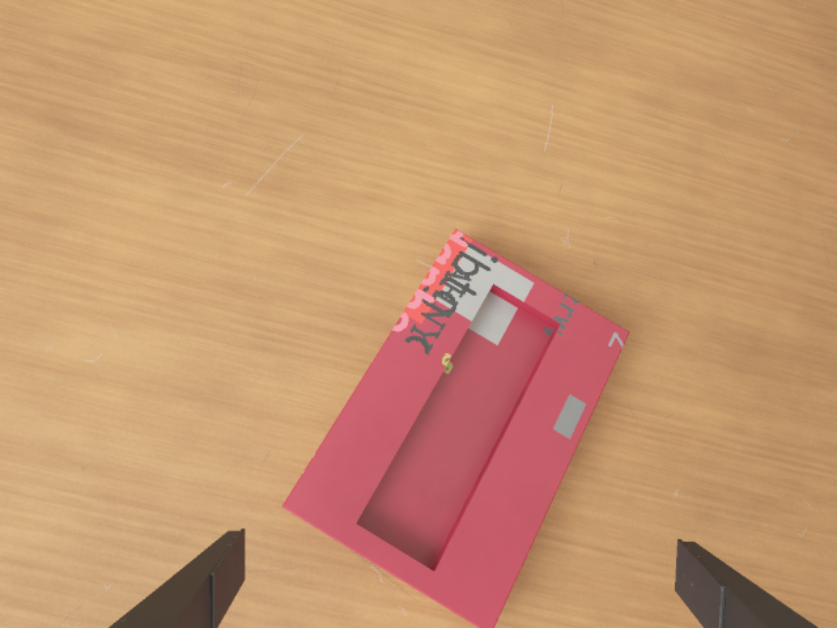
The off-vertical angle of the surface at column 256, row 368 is 90 deg.
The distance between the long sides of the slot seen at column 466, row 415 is 2.5 centimetres.
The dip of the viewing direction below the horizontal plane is 69 deg.
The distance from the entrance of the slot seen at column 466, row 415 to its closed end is 0.6 centimetres.
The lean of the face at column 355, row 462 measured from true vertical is 90 deg.
